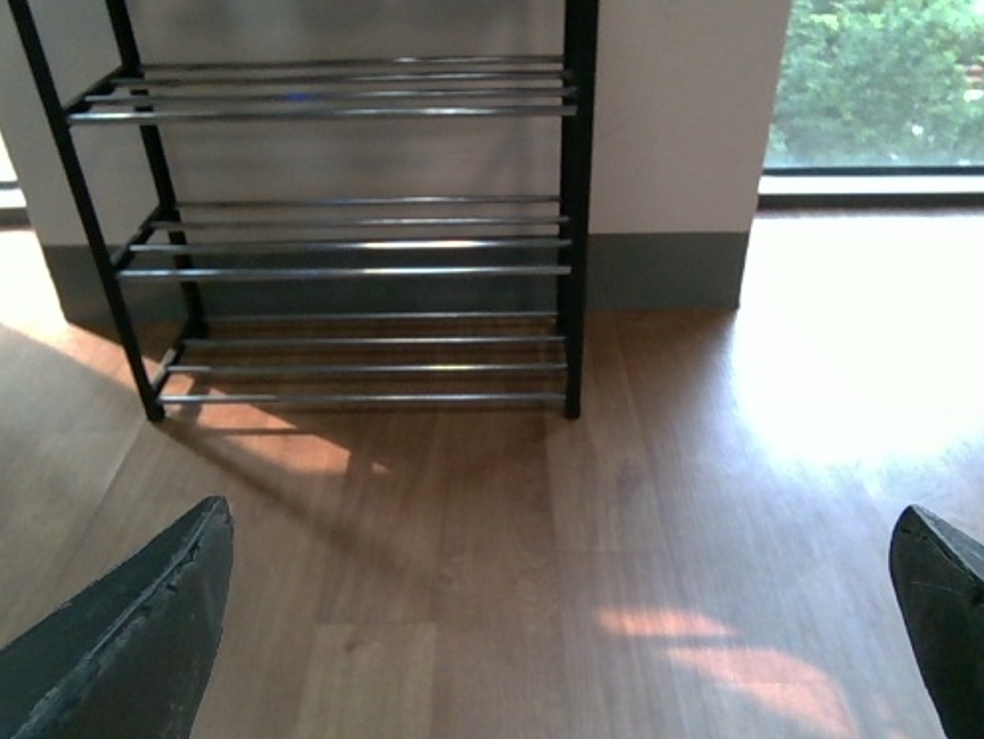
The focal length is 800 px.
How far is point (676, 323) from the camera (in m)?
1.10
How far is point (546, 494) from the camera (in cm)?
81.5
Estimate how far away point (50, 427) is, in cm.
91.8
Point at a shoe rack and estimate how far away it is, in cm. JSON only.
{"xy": [473, 357], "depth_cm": 104.2}
